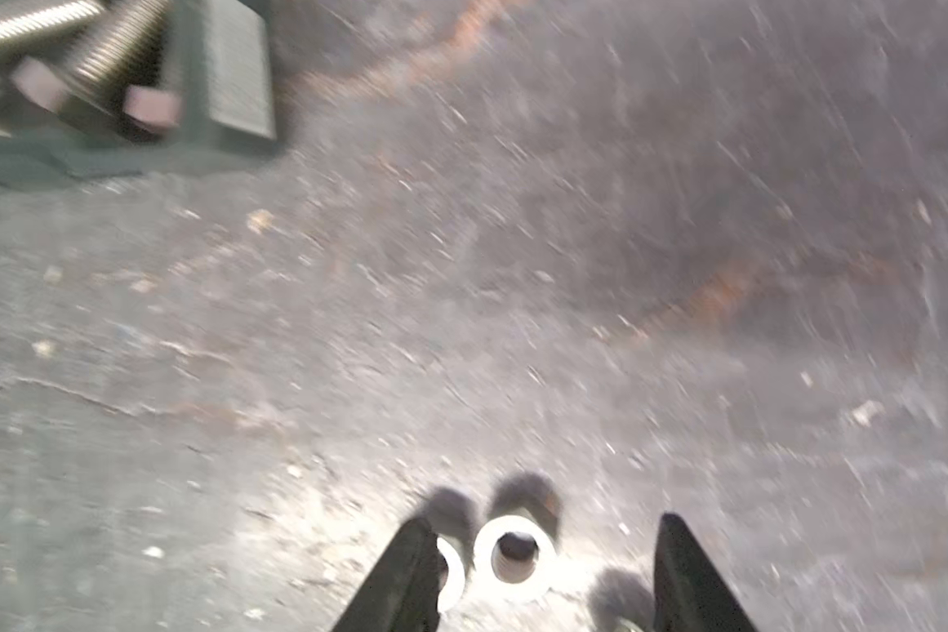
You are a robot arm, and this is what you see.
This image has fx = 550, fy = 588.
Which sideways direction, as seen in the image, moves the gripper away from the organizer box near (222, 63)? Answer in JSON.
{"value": "right"}
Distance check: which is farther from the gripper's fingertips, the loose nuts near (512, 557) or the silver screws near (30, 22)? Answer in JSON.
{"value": "silver screws"}
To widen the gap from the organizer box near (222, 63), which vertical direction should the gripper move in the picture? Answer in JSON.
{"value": "down"}
